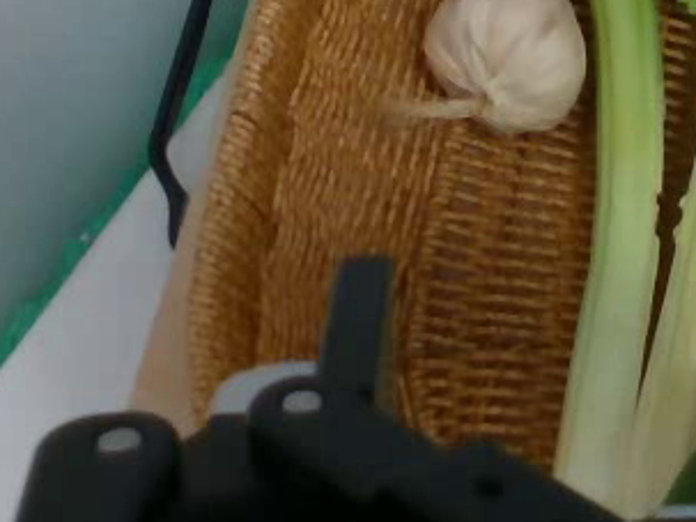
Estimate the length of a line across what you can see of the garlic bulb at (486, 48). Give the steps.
Physical span ≈ 5.0 cm
Edge pixels: (422, 40), (586, 62)
Span in the image = sqrt((586 - 422)^2 + (62 - 40)^2) = 165 px
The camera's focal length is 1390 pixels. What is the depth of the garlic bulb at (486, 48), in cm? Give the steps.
Depth = focal length * physical span / span in the image = 1390 * 5.0 / 165 = 42.1 cm
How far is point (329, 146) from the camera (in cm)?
41.7
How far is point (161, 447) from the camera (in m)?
0.128
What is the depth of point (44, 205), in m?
0.671
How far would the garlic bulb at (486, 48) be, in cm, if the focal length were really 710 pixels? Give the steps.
Depth = focal length * physical span / span in the image = 710 * 5.0 / 165 = 21.5 cm
